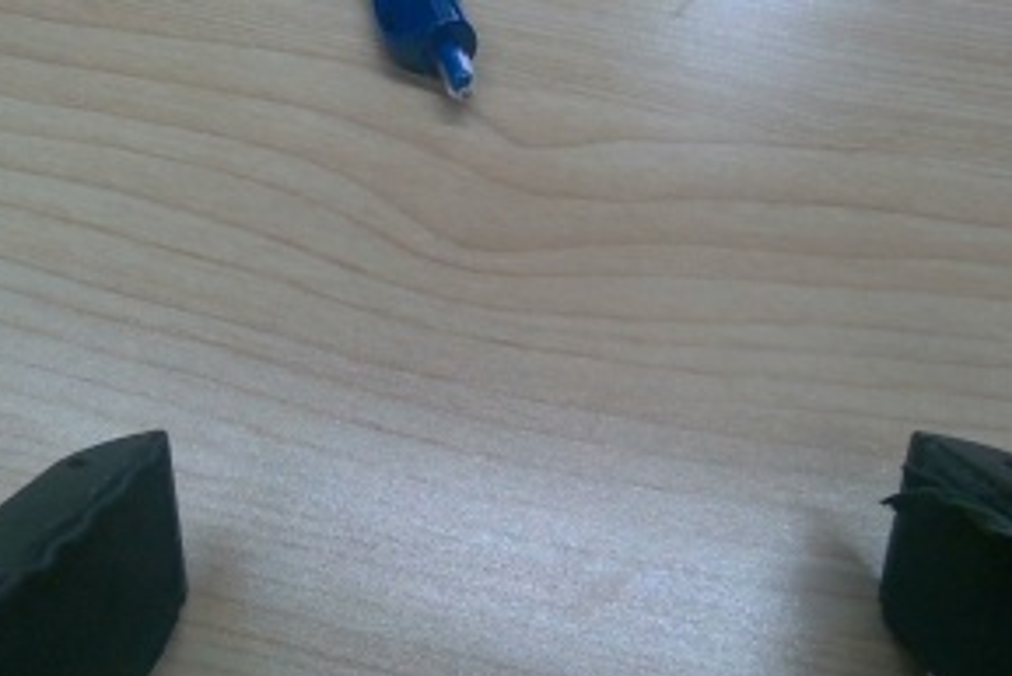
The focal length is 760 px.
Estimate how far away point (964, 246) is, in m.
0.125
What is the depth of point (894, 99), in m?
0.140
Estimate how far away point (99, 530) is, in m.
0.068
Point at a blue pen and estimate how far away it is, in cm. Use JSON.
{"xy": [442, 54], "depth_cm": 13.7}
